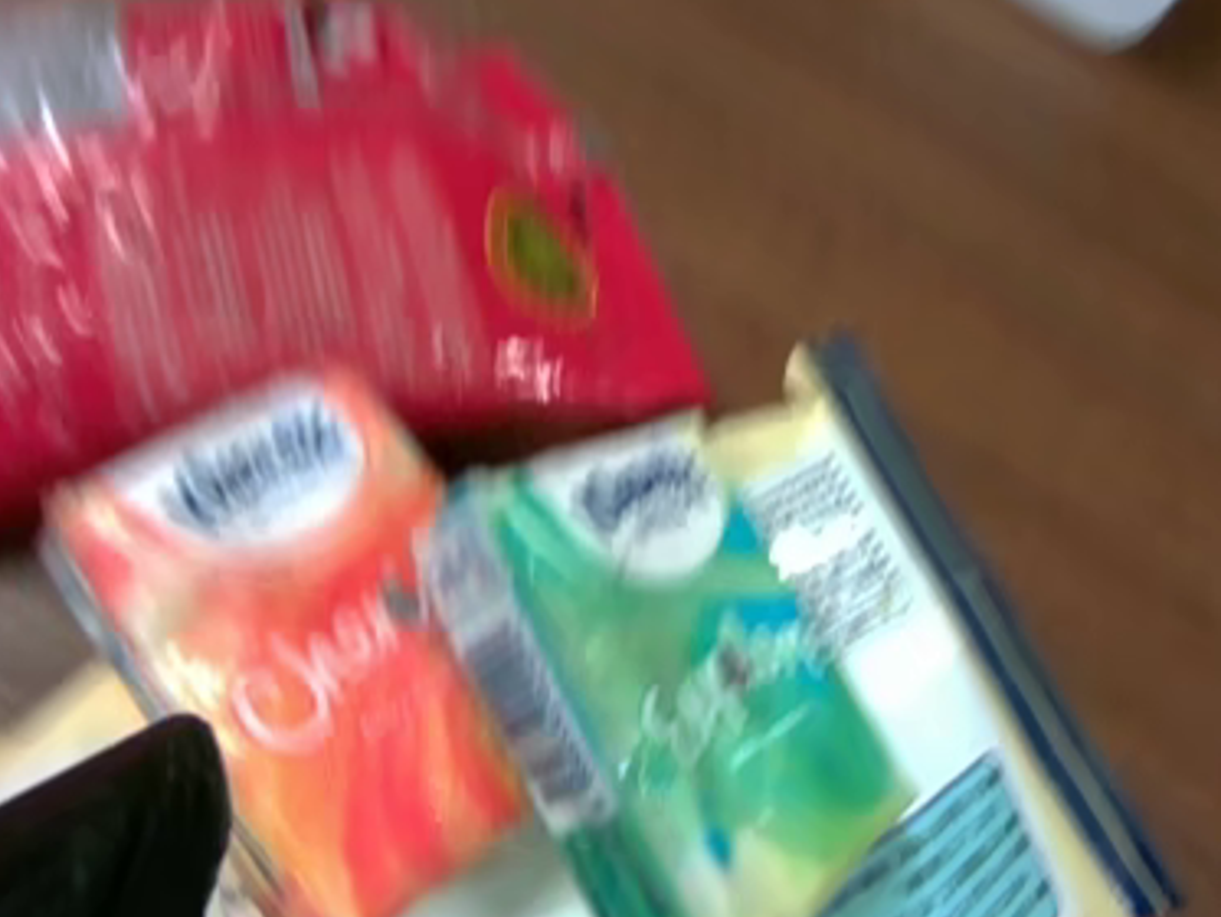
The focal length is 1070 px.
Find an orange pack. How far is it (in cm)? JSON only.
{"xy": [230, 561], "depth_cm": 14.9}
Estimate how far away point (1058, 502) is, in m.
0.270
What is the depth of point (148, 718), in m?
0.145
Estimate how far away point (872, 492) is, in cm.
21.2
